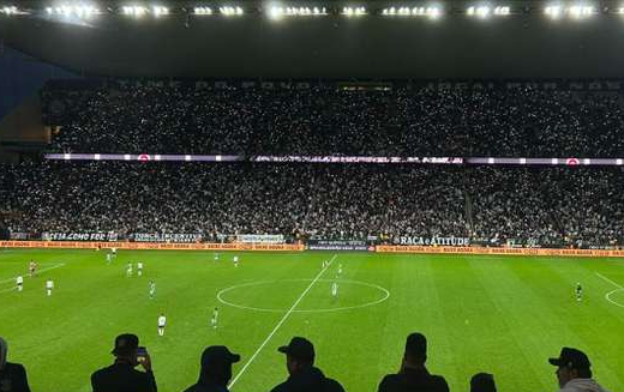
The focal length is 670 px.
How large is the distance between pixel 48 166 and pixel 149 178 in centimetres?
1021

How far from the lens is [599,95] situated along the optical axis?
222ft

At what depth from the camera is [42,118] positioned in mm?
73359

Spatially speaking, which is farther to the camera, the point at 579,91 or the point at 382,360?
the point at 579,91

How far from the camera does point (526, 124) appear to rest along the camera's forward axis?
65473 mm

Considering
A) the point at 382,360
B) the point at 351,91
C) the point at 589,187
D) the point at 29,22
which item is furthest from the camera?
the point at 351,91

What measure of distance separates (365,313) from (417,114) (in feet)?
139

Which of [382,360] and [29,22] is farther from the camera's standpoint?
[29,22]

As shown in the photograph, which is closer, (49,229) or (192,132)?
(49,229)

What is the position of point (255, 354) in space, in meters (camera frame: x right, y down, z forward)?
(-1.90, 5.31, 22.73)

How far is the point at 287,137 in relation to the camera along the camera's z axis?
66.4 meters

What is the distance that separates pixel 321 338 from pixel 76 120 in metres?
54.2

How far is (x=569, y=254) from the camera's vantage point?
49.7m

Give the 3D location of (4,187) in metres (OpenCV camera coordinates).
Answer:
(-26.99, -0.70, 62.14)

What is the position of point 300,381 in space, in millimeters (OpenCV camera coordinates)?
(-93, 1552, 5614)

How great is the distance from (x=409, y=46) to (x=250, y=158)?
19.7 metres

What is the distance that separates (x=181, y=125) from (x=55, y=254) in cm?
2229

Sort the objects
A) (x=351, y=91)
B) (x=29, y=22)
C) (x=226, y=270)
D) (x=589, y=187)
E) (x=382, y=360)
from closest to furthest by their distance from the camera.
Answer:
(x=382, y=360), (x=226, y=270), (x=29, y=22), (x=589, y=187), (x=351, y=91)

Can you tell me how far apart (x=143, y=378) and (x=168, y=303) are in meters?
25.2

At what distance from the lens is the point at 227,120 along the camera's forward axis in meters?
69.1

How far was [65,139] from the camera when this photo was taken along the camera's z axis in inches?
2698

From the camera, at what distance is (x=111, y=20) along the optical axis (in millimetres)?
48090

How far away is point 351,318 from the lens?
2793 cm
